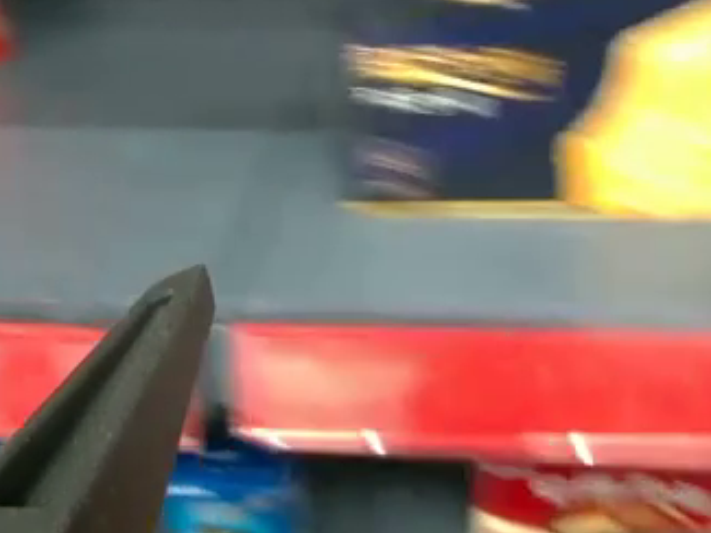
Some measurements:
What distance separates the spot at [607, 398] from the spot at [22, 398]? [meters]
0.195m.
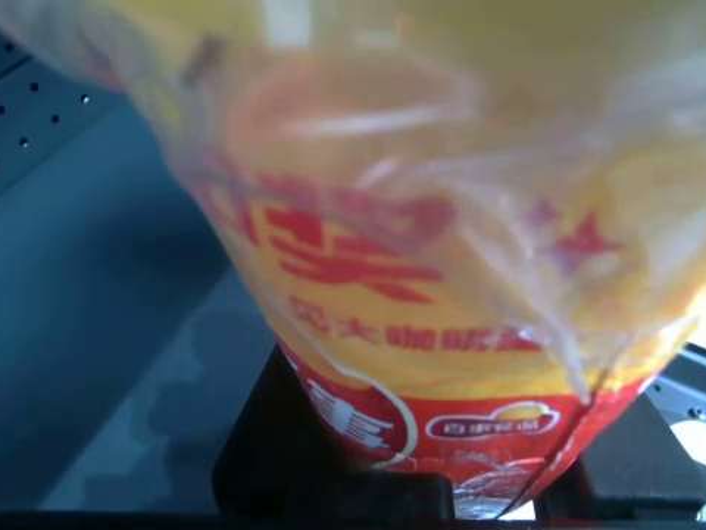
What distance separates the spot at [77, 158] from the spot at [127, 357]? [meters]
0.162m.
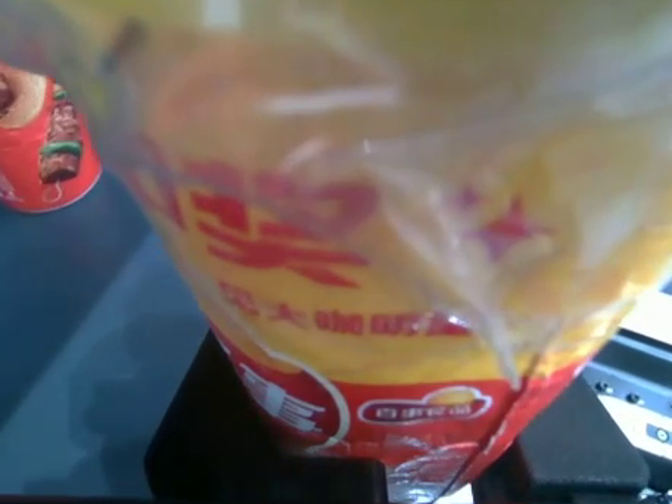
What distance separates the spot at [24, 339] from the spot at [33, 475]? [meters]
0.070m.
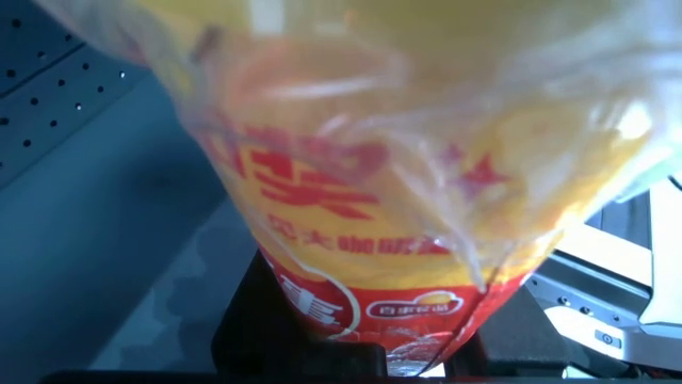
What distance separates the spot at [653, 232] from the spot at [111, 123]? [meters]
0.594m.
